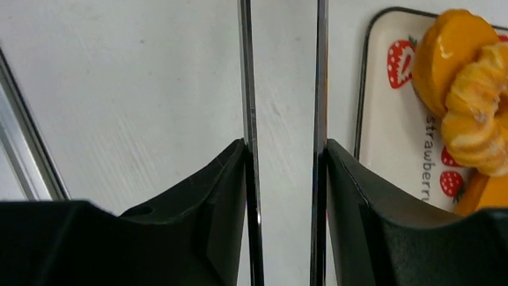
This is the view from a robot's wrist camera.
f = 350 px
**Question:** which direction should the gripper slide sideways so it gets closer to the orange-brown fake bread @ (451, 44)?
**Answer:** Right

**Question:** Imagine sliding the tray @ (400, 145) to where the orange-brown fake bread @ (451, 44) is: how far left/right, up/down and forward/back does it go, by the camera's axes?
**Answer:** Right by 3.2 cm, up by 11.0 cm, back by 6.1 cm

